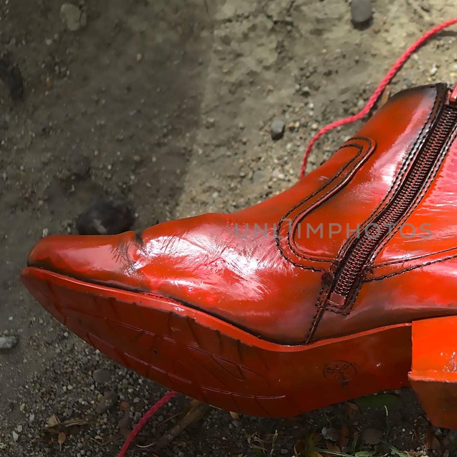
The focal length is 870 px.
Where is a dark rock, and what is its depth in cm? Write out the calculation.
Pixel: (105, 218)
Edges: (75, 223), (133, 213)
Span in the image = √((133 − 75)² + (223 − 213)²) = 59 px
Physical span ≈ 3.5 cm
Depth = focal length × physical span ÷ span in the image = 870 × 3.5 ÷ 59 = 51.6 cm
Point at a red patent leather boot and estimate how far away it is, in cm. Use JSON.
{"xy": [363, 273], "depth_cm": 39.2}
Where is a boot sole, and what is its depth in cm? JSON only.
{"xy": [317, 369], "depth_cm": 40.2}
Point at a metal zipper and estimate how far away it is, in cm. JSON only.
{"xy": [397, 204], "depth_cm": 41.0}
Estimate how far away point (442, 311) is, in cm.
37.4
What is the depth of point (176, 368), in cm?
41.8
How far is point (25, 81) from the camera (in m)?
0.536
